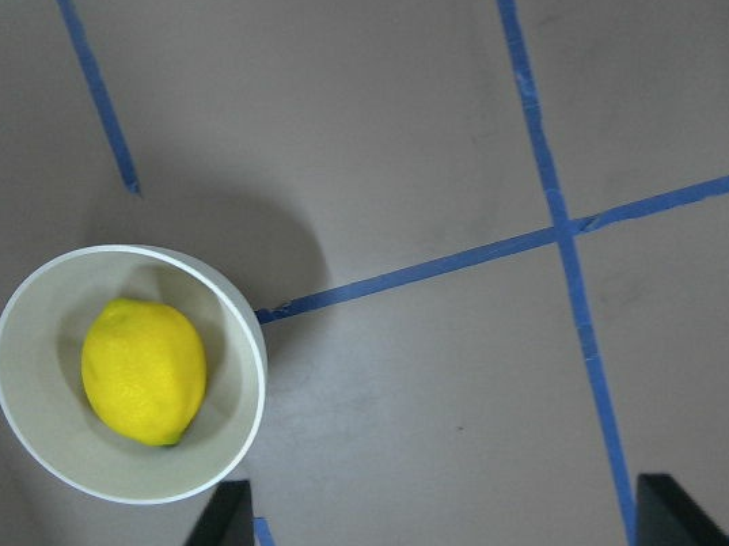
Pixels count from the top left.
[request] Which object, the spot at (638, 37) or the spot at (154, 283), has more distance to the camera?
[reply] the spot at (154, 283)
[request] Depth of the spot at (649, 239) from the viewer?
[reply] 37.2cm
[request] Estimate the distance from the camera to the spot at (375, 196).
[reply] 38.1cm
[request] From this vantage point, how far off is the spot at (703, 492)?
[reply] 40.8cm
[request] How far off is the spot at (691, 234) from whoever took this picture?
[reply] 36.8cm
